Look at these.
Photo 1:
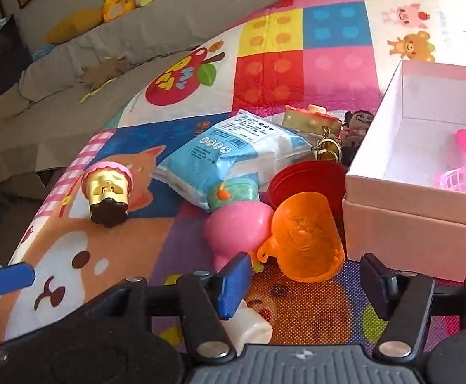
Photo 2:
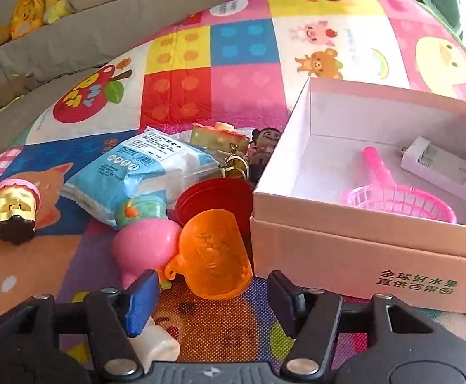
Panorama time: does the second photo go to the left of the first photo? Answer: no
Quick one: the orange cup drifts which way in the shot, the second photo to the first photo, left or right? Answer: right
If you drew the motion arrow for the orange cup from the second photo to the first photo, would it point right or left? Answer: right
